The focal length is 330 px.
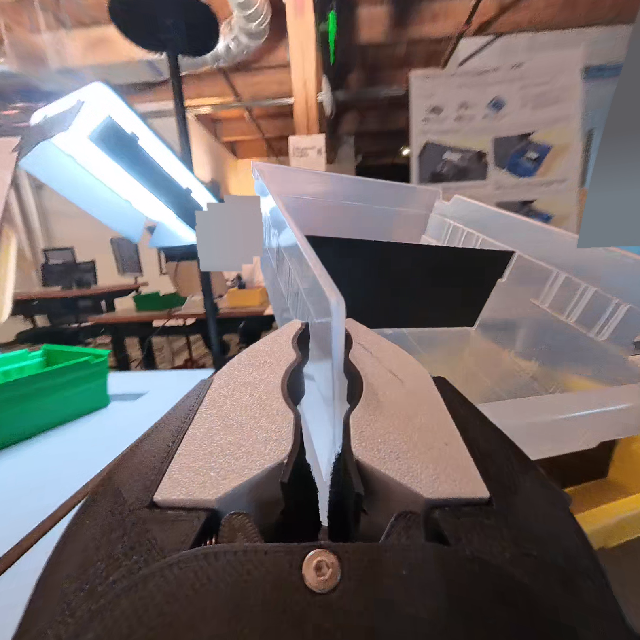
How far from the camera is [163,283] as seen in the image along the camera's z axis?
12.770ft

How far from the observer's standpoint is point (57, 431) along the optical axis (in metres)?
0.522

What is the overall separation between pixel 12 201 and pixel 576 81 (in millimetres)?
5971

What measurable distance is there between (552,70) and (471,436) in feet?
2.529

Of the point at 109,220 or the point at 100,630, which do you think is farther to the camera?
the point at 109,220

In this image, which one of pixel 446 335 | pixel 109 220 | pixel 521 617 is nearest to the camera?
pixel 521 617

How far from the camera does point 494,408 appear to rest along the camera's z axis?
0.140 meters

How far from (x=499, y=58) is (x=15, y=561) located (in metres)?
5.620

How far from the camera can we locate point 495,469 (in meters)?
0.065

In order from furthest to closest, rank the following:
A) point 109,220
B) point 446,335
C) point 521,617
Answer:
point 109,220 > point 446,335 > point 521,617

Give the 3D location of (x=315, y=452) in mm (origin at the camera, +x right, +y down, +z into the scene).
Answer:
(-2, 67, 157)

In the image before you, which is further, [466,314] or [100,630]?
[466,314]

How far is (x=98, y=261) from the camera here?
4.823 m

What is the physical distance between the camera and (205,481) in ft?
0.211

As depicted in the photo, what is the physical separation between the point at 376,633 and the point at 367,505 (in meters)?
0.032

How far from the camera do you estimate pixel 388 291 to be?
0.832ft

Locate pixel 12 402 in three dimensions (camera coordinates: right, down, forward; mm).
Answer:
(-454, 124, 479)

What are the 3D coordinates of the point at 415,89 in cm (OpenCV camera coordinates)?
(17.1, -40.8, 61.9)

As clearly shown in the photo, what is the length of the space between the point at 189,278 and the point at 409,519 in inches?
83.26

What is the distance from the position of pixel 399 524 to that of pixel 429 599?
0.013 metres

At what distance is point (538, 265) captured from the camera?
0.818 feet

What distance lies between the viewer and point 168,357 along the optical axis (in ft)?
9.426
